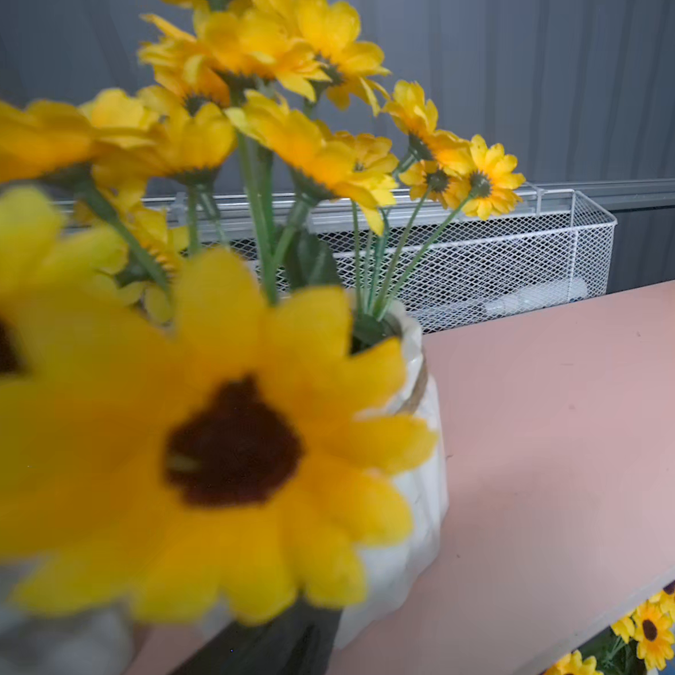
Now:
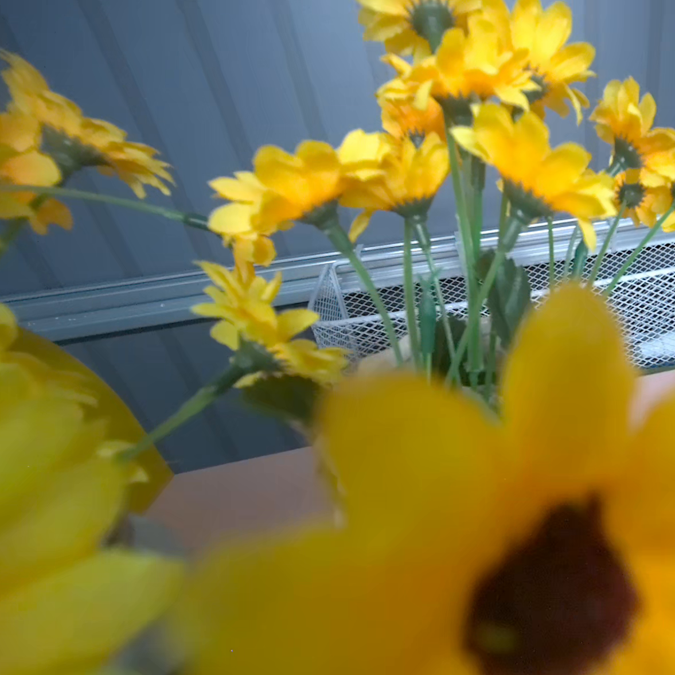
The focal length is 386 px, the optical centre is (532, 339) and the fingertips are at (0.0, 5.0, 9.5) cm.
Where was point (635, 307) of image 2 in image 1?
[479, 270]
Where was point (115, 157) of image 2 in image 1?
out of view
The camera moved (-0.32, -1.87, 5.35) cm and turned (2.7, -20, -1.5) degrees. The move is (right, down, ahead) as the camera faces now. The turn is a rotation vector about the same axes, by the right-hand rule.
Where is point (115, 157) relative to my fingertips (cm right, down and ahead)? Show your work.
Match in image 1: out of view, so can't triangulate
Estimated depth: about 11.0 cm
Right of the camera: about -11.9 cm
Down from the camera: about -4.9 cm
From the fingertips = (right, down, depth) - fingertips = (-11.9, -4.9, 11.0) - (0.0, 5.0, 9.5) = (-11.9, -9.9, 1.5) cm
Between the fingers? no
